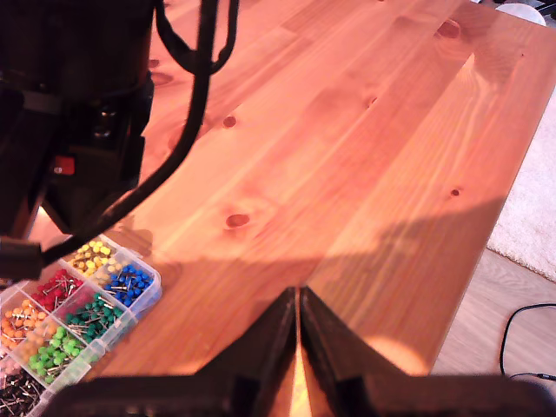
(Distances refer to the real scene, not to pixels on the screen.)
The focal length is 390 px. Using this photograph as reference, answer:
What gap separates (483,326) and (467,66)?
81.5 cm

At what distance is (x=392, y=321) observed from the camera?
0.781 feet

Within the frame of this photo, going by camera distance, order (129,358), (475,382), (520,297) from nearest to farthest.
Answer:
(475,382) → (129,358) → (520,297)

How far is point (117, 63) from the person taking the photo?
126 millimetres

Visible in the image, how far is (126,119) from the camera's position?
0.145 m

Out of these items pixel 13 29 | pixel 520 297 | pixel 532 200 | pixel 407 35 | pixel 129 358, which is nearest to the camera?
pixel 13 29

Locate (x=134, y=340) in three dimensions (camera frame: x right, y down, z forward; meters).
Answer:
(-0.085, 0.072, 0.223)

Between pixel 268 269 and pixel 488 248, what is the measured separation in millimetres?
1077

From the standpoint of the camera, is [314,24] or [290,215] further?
[314,24]

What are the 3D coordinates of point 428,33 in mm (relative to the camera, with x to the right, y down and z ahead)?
(158, -197, 432)

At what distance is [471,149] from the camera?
12.98 inches

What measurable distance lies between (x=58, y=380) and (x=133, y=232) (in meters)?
0.099

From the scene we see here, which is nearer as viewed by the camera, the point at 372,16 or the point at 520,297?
the point at 372,16

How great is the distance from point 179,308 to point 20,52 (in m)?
0.160

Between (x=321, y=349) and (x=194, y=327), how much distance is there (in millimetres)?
155

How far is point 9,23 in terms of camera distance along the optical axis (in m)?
0.107

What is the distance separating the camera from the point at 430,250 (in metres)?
0.269

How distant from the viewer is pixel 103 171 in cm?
13.6

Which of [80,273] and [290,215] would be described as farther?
[290,215]

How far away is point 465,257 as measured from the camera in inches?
10.54

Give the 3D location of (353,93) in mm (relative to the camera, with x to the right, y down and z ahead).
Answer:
(64, -111, 365)

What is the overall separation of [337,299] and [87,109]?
0.565ft

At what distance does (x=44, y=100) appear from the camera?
0.122 metres
